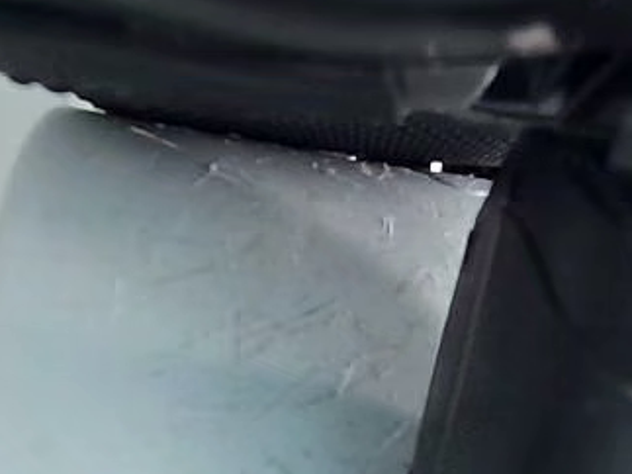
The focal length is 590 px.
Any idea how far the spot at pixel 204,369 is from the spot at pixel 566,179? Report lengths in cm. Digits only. 5.2
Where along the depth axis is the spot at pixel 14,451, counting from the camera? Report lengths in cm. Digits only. 8.1
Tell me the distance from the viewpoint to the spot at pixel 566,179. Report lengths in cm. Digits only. 4.9
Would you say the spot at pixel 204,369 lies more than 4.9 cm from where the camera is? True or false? true
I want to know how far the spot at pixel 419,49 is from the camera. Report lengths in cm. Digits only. 5.2
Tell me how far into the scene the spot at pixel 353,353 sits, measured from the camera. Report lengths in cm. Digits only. 8.0
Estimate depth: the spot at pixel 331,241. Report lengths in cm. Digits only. 8.3
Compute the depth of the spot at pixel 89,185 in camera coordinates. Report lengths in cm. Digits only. 8.6
